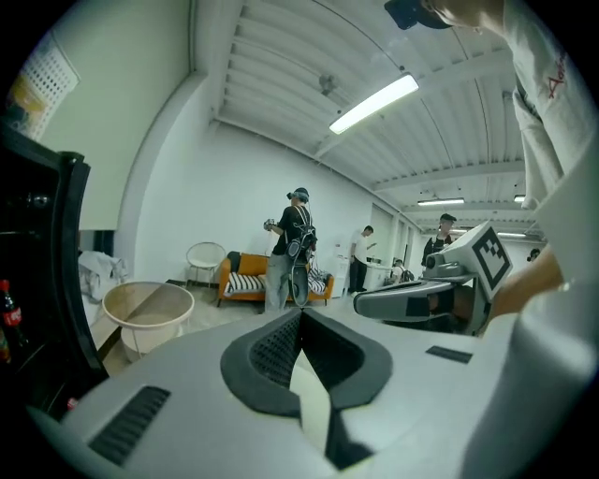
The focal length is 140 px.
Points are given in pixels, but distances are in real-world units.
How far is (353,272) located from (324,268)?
2.758ft

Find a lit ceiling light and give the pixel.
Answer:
[373,103]

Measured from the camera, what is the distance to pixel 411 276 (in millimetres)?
2522

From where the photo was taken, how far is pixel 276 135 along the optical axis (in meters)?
2.22

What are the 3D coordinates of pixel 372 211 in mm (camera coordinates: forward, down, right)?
(3860, -779, 2106)

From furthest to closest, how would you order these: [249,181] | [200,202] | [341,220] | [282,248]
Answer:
1. [341,220]
2. [249,181]
3. [200,202]
4. [282,248]

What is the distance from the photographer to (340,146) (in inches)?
93.62

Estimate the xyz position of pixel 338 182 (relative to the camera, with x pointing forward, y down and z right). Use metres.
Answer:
(3.100, -1.292, 0.880)

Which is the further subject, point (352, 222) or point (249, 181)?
point (352, 222)

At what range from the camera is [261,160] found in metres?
2.30

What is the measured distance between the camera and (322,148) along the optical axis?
91.73 inches

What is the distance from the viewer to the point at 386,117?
143.7cm

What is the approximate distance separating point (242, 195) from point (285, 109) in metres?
1.54

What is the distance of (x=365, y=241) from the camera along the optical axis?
334.1 cm

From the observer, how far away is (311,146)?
2523 millimetres

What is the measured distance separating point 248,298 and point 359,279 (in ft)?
8.59

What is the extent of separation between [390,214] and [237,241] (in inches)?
188.49

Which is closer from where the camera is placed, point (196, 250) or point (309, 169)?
point (196, 250)
